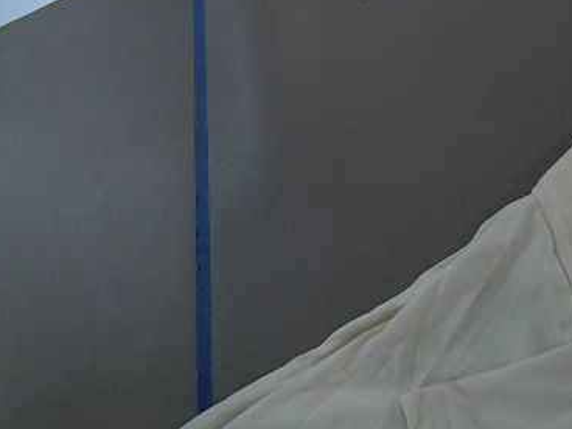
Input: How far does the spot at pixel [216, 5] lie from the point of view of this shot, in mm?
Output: approx. 491 mm
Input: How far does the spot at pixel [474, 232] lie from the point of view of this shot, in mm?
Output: approx. 350 mm
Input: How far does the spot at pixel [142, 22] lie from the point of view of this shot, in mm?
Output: approx. 524 mm
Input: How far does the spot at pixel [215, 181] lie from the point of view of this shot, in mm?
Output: approx. 442 mm
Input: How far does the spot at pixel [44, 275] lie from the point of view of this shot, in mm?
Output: approx. 491 mm
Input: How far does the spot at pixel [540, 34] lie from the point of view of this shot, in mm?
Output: approx. 365 mm
